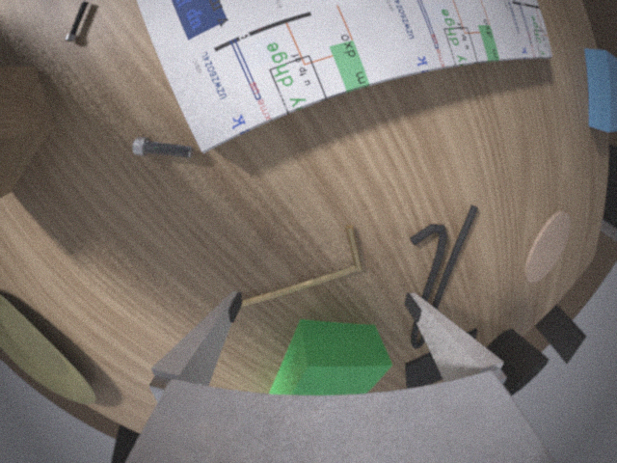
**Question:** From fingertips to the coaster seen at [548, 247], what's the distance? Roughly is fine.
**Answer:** Around 25 cm to the coaster.

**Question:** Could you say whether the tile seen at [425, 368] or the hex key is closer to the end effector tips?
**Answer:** I'd say the hex key.

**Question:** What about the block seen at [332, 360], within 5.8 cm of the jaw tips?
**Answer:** yes

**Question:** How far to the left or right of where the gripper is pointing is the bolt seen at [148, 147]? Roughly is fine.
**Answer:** Estimate: 8 cm left.

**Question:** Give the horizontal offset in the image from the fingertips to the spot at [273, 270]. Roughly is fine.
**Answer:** About 3 cm left.

